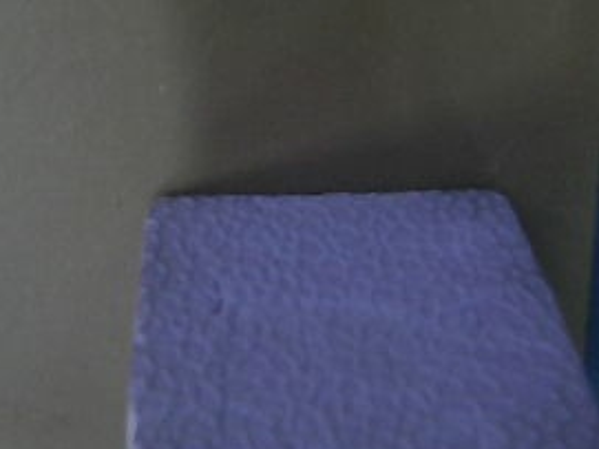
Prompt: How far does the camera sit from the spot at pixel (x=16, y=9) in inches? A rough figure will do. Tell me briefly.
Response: Somewhere near 6 in.

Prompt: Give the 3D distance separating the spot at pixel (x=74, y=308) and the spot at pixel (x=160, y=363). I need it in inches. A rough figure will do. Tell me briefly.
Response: Estimated: 2 in.

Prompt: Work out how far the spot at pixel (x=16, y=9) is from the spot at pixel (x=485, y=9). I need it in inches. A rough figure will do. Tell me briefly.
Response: Roughly 3 in in a straight line.

